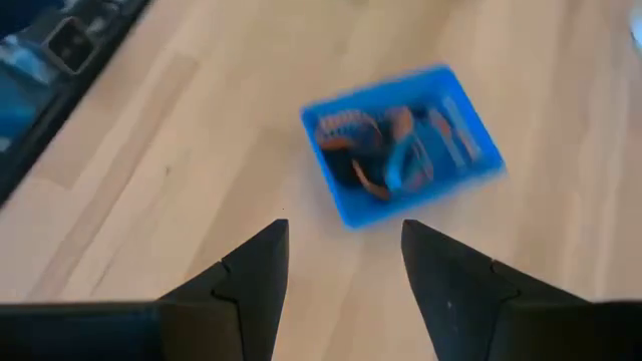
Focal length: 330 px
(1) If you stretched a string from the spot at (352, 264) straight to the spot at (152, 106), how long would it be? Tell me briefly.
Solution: They're about 26.4 cm apart.
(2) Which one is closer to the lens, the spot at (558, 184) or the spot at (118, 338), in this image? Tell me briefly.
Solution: The closer one is the spot at (118, 338).
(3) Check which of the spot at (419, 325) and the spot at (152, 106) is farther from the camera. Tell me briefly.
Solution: The farther one is the spot at (152, 106).
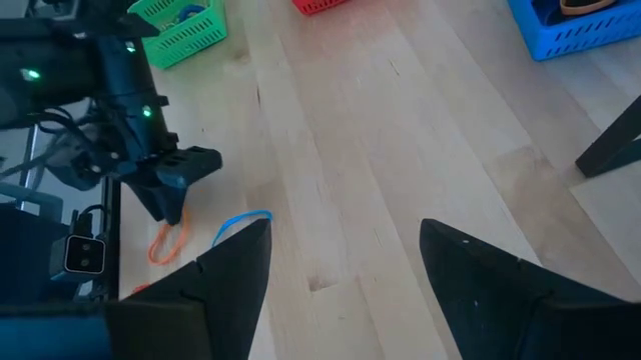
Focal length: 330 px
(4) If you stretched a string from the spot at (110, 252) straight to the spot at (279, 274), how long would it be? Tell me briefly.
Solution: They're about 23.6 cm apart.
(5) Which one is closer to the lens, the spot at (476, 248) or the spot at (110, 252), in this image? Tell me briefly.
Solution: The closer one is the spot at (476, 248).
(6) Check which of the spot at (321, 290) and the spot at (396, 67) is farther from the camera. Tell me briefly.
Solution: The farther one is the spot at (396, 67).
